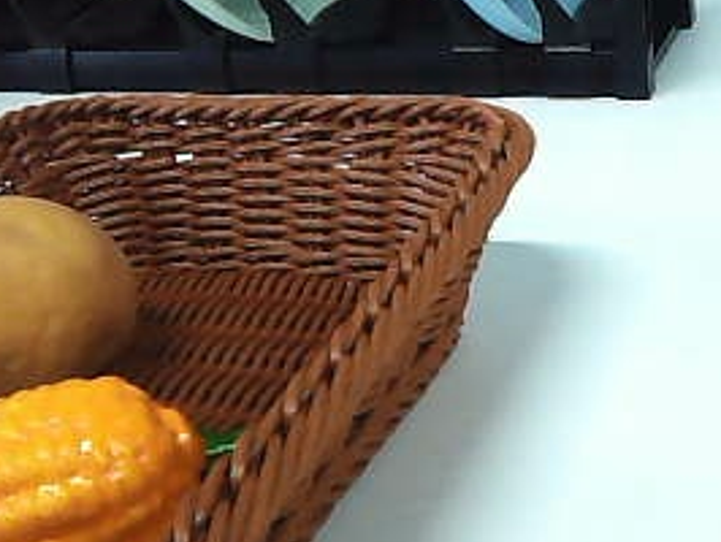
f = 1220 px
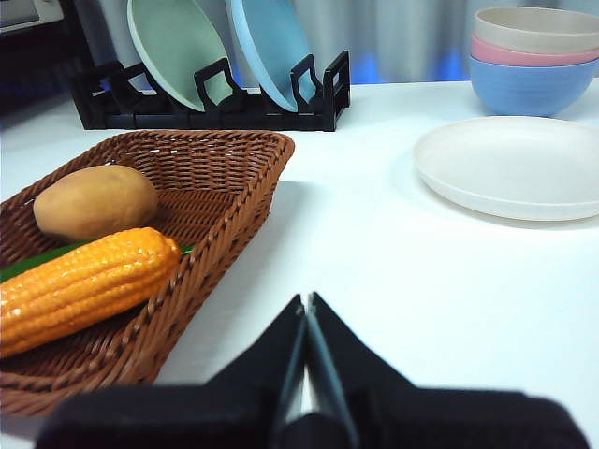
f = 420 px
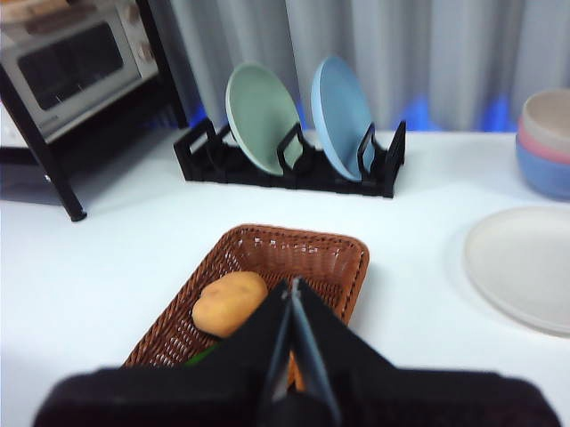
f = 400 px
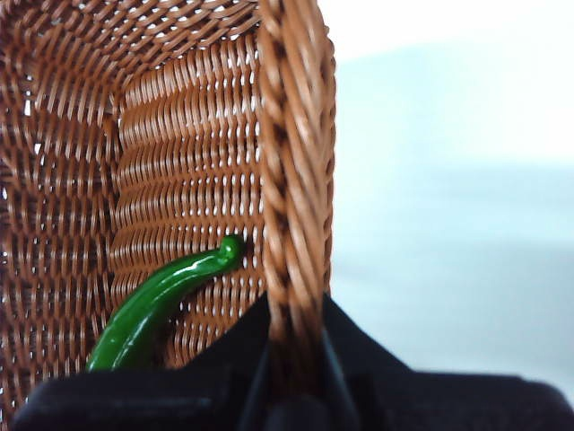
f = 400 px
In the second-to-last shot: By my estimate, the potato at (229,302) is 41.3 cm from the camera.
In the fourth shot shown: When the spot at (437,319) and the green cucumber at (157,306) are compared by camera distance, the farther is the spot at (437,319).
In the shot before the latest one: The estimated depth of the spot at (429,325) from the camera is 44.1 cm.
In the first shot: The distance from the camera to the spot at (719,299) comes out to 38.4 cm.
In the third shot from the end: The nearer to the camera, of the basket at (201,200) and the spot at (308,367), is the spot at (308,367).
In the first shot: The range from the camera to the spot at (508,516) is 30.7 cm.
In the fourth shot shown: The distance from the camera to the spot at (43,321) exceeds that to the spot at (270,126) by 12.5 cm.
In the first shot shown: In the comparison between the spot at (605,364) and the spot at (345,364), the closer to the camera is the spot at (345,364).
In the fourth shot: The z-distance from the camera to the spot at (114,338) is 18.9 cm.
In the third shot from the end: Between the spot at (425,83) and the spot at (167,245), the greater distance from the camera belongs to the spot at (425,83).
